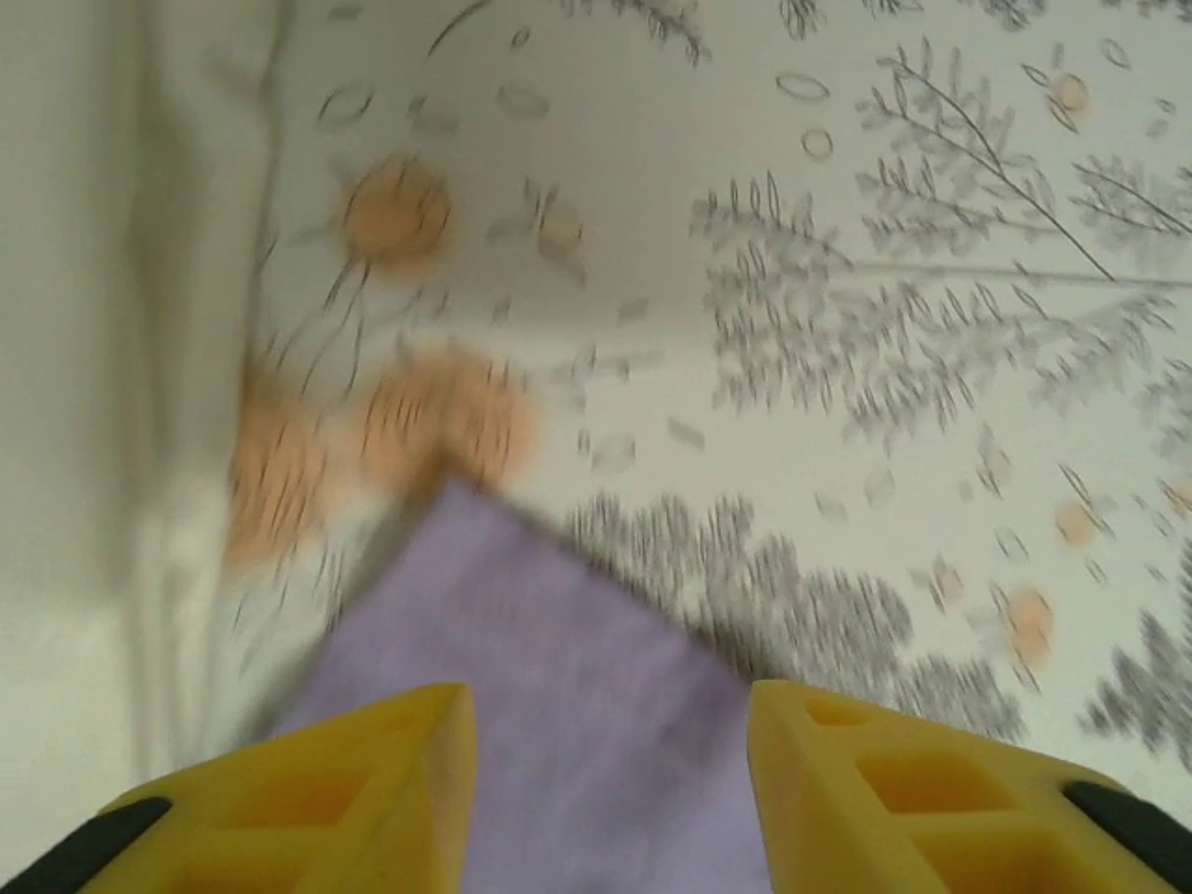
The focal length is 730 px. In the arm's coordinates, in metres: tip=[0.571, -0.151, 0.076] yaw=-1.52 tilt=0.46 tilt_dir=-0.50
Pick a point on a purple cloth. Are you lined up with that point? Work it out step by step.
Purple cloth: at (615, 790)
Where the gripper would land: (548, 608)
Offset right in the image ≈ 0.013 m
Offset up in the image ≈ -0.040 m
Image right, in the arm's axes = (cos(yaw), sin(yaw)) = (cos(-1.52), sin(-1.52)) = (0.051, -0.999)
Image up, in the arm's axes = (-sin(yaw), cos(yaw)) = (0.999, 0.051)
Move = offset right × image right + offset up × image up = 0.013 × (0.051, -0.999) + (-0.040) × (0.999, 0.051) = (-0.039, -0.015) m
Target = tip + move = (0.571, -0.151) + (-0.039, -0.015) = (0.532, -0.166) m
Length of the move = √((-0.039)² + (-0.015)²) = 0.042 m
Lined up (within 0.02 m)? 0.042 ≥ 0.02, so no
